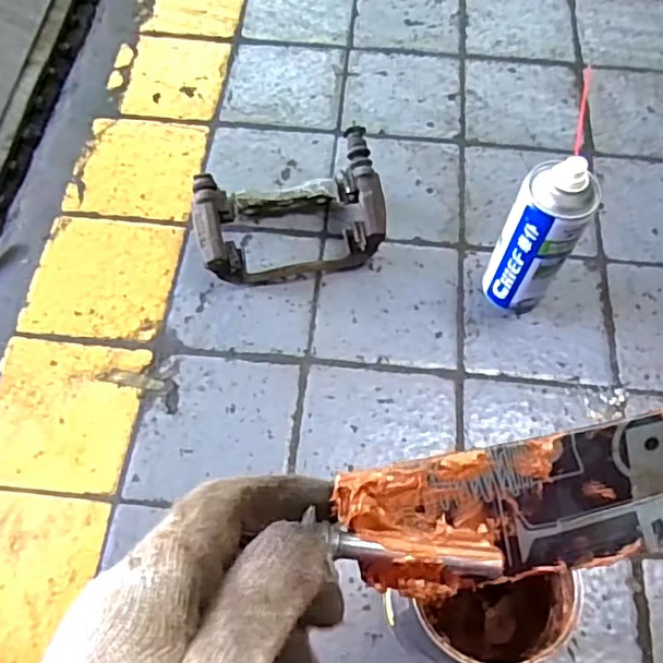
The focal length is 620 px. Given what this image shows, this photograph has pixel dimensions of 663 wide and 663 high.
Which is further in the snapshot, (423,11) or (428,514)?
(423,11)

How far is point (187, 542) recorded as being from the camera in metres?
0.215

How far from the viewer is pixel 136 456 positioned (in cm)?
58.2

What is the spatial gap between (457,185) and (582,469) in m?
0.543

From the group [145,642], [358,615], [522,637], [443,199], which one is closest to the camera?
[145,642]

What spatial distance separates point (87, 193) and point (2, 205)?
0.135 meters

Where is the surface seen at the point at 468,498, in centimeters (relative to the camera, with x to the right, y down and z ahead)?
(5.2, 6.4, 23.7)

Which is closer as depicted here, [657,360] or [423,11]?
[657,360]

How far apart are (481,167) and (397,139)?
0.355 ft

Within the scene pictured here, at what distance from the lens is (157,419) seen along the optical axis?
59.6 centimetres

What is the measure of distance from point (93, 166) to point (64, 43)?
296 mm

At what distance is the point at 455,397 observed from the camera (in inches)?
23.89

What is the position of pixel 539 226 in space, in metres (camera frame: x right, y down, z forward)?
(0.179, -0.090, 0.534)

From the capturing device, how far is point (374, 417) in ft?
1.959

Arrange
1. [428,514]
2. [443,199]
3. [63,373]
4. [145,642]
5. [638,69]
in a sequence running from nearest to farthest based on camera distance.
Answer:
1. [145,642]
2. [428,514]
3. [63,373]
4. [443,199]
5. [638,69]

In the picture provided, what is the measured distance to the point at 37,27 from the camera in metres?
0.878

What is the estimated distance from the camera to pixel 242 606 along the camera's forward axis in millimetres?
205

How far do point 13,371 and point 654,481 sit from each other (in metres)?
0.582

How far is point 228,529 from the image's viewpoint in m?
0.224

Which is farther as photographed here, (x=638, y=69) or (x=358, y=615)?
(x=638, y=69)

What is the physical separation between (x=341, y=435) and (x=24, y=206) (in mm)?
473

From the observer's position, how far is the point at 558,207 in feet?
1.718

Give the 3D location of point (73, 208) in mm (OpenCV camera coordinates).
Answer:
(-295, -140, 710)
